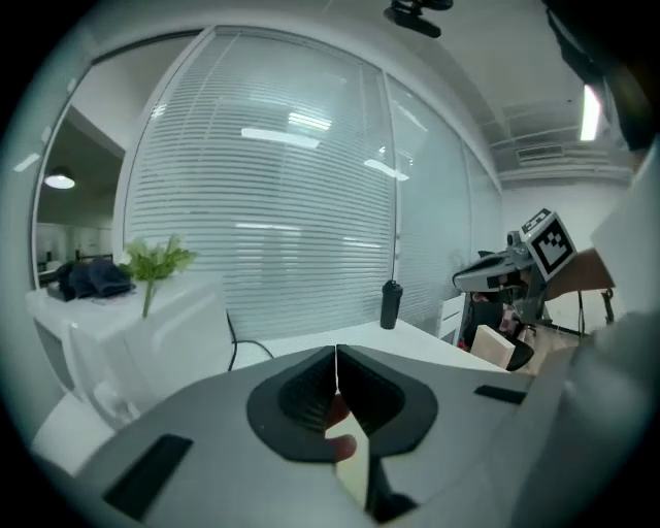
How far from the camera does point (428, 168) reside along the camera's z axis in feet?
2.680

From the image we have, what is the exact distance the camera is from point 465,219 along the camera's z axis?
1.080m

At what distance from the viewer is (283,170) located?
501 millimetres

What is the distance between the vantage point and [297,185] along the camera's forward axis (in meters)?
0.529

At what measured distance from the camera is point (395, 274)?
741 mm

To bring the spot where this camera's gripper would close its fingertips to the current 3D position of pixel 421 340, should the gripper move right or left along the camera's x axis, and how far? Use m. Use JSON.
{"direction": "right", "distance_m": 0.344}

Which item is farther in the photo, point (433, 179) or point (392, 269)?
point (433, 179)

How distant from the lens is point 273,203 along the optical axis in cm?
50.3

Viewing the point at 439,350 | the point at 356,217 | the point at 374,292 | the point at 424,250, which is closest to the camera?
the point at 439,350

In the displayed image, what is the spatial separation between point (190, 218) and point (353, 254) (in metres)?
0.616

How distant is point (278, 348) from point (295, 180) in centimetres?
59.2

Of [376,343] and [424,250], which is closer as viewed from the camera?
[376,343]

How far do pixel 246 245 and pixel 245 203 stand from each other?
0.143 metres

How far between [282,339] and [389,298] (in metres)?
0.449

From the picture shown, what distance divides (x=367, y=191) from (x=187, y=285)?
2.319 feet

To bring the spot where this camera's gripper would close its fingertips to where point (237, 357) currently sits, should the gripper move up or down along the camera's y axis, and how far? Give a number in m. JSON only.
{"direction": "down", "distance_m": 0.226}

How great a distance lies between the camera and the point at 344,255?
0.637 m

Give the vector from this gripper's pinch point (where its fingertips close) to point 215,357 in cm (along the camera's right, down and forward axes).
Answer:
(-24.5, 13.4, 13.6)

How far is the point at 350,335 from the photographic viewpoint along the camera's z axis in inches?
22.91

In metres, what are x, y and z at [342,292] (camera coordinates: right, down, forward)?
(0.048, 0.114, 0.647)

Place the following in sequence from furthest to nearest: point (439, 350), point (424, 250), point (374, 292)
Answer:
point (424, 250)
point (374, 292)
point (439, 350)

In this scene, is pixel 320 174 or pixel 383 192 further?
pixel 383 192

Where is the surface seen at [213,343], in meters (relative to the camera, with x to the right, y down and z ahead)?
(-0.237, 0.159, 0.251)

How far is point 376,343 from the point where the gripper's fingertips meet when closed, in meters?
0.503

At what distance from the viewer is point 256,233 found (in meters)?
0.489

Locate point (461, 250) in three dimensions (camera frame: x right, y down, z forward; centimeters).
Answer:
(107.9, -12.7, 107.2)

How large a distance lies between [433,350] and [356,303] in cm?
36.3
